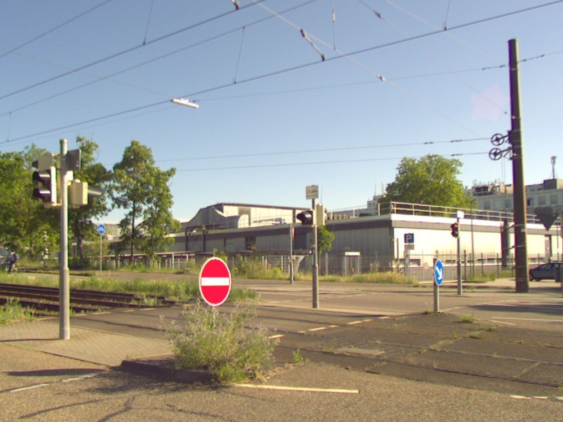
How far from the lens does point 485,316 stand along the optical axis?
13.9 meters

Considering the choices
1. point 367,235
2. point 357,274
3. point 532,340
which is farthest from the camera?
point 367,235

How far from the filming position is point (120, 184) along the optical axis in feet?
131

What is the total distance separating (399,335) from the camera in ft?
33.2

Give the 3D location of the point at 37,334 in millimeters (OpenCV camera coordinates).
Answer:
(-4277, 2104, 9403)

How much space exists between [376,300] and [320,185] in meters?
6.26

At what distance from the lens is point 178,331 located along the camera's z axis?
9959 millimetres

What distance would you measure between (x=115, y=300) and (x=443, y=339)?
448 inches

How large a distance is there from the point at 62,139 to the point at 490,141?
22422 millimetres

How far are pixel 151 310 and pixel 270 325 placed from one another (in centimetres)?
381

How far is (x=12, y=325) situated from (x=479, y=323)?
9.43m

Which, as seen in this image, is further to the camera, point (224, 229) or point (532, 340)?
point (224, 229)

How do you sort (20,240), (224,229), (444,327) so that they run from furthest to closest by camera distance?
(224,229)
(20,240)
(444,327)

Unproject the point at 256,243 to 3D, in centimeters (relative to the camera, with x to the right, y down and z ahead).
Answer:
(-288, 355, 6375)

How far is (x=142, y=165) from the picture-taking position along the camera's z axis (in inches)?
1787

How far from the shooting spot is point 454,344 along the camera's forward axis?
29.6ft

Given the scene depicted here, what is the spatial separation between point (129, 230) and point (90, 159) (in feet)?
21.2

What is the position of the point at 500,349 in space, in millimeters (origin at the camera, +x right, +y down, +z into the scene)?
(3257, 2028, 8761)

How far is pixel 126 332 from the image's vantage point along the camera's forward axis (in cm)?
967

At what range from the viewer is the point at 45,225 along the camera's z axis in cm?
4962

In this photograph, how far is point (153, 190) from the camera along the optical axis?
45.6 meters

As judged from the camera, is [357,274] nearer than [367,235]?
Yes

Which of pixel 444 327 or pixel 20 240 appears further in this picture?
pixel 20 240
